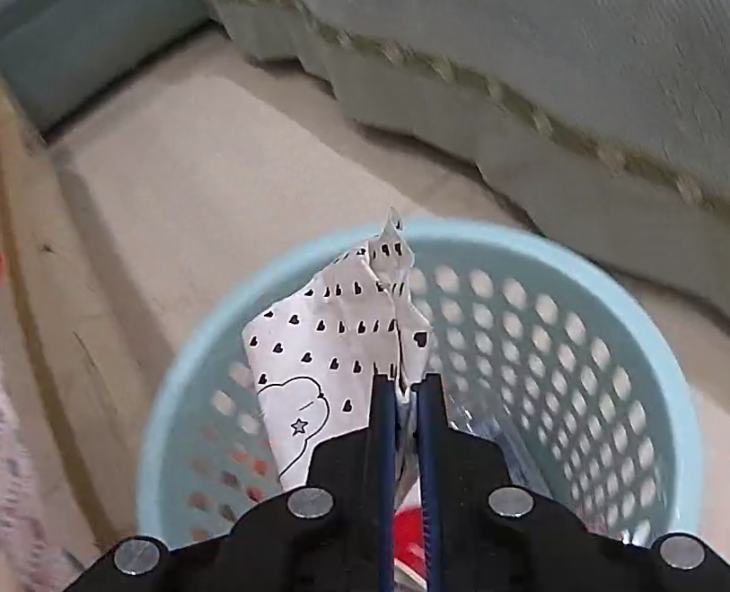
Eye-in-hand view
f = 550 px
camera to the light-blue basket seen at (670, 388) distance pls
Roughly is fine. Answer in a sentence.
The distance between the lens and the light-blue basket seen at (670, 388) is 22 cm.

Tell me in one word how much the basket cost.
Unknown

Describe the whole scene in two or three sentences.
A black gripper holds a white wrapper printed with small black hearts over a light-blue perforated basket. Some other items, including something red, can be seen in the basket. Greyish-green fabric with a decorative trim hangs in the background.

The spot at pixel (281, 157) is how far from the camera? Roughly is fine. Answer in a sentence.
The distance between the lens and the spot at pixel (281, 157) is 91 cm.

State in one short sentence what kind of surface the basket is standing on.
It stands on a pale, beige floor.

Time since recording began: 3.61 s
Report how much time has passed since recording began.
3.61 seconds

